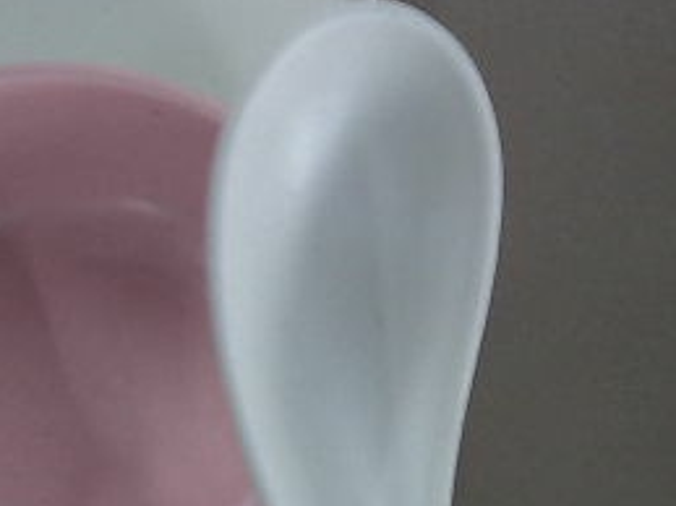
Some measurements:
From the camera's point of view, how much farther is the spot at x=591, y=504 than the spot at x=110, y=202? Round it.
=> My estimate is 6 centimetres.
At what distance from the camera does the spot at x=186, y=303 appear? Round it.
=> Around 29 centimetres.
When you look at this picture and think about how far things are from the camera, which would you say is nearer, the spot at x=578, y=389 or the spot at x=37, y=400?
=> It looks like the spot at x=37, y=400 is nearer.
